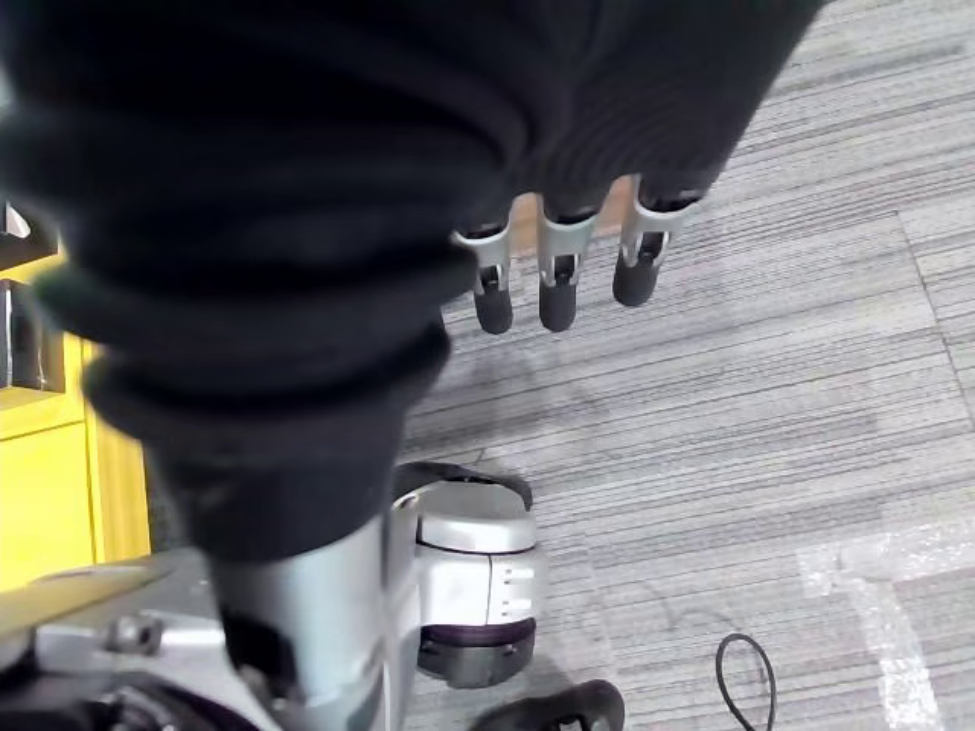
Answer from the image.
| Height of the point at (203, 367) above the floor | 607 millimetres |
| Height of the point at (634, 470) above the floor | 0 millimetres |
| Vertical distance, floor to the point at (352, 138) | 617 millimetres |
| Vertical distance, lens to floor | 666 millimetres |
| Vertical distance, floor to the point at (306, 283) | 611 millimetres |
